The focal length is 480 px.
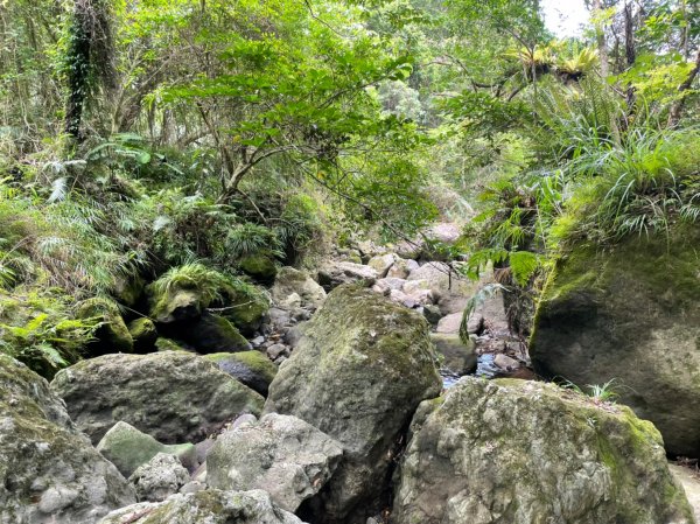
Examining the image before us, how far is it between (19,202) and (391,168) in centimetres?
433

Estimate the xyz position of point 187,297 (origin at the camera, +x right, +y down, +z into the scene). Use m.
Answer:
(-2.06, 0.44, 6.10)

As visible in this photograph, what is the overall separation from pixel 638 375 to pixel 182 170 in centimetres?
827

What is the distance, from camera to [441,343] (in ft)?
20.2

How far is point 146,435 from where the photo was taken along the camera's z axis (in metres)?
3.12

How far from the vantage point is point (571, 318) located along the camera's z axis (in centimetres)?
411

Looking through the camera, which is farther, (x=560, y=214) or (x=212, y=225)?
(x=212, y=225)

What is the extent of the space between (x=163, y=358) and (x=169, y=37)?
580 cm

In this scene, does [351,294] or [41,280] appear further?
[41,280]

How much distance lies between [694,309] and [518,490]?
7.42 ft

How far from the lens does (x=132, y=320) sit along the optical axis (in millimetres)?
5898

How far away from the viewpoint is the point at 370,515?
2.77 meters

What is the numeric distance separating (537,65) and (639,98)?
4214mm

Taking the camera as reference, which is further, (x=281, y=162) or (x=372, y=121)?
(x=281, y=162)

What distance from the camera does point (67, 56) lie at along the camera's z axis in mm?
6832

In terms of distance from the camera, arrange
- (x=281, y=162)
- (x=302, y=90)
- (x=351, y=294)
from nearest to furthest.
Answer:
1. (x=351, y=294)
2. (x=302, y=90)
3. (x=281, y=162)

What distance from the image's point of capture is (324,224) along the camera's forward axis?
32.9 ft

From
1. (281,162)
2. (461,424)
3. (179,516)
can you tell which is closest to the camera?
(179,516)

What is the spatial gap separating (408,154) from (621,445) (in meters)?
4.79

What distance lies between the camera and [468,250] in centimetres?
618

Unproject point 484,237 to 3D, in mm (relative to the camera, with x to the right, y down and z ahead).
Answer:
(1787, -325, 6379)

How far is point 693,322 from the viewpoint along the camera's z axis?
11.5 ft

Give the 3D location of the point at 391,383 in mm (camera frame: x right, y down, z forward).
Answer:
(254, 743, 2945)
